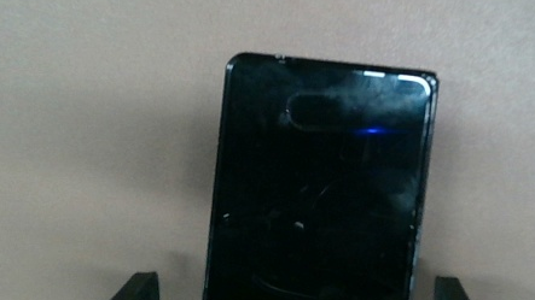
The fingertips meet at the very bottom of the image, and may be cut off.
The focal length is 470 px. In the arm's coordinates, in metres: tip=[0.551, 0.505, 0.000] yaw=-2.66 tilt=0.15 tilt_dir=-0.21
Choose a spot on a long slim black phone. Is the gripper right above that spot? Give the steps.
Long slim black phone: pixel (317, 223)
Going straight down, the gripper lands at: (300, 286)
Error right in the picture ≈ 0.009 m
Error up in the picture ≈ 0.028 m
Picture right, in the arm's axes = (cos(yaw), sin(yaw)) = (cos(-2.66), sin(-2.66)) = (-0.886, -0.463)
Picture up, in the arm's axes = (-sin(yaw), cos(yaw)) = (0.463, -0.886)
Move = error right * picture right + error up * picture up = 0.009 * (-0.886, -0.463) + 0.028 * (0.463, -0.886) = (0.005, -0.029) m
Goal = tip + move = (0.551, 0.505) + (0.005, -0.029) = (0.556, 0.476) m
Length of the move = sqrt(0.005^2 + (-0.029)^2) = 0.029 m
Lined up (within 0.02 m)? 0.029 >= 0.02, so no
